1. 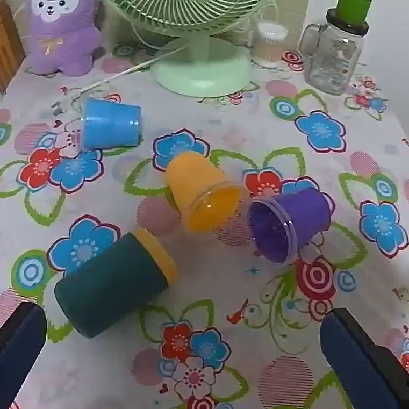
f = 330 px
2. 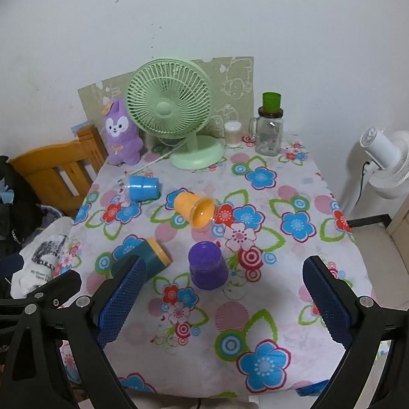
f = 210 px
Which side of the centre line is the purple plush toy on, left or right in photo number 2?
Left.
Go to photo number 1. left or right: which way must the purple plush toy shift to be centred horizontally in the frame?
Right.
